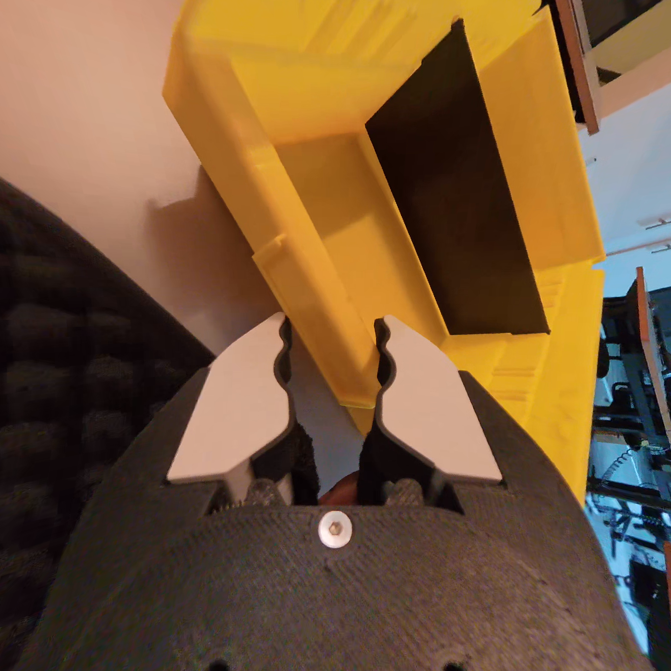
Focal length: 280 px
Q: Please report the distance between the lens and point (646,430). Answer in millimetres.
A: roughly 1925 mm
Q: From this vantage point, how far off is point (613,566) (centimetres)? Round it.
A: roughly 325 cm
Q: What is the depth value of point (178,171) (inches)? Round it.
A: roughly 5 in
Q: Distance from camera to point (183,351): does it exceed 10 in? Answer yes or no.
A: no
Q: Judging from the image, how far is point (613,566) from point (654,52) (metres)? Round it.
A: roughly 6.31 m
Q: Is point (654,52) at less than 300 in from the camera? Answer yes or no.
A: yes
